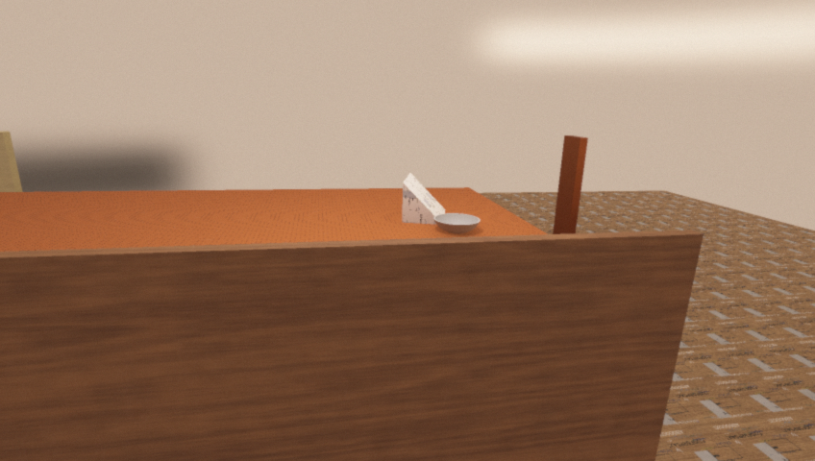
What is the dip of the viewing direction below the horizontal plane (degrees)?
16
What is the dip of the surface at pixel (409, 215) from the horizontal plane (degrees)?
90
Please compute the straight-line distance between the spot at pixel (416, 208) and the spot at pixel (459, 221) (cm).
10
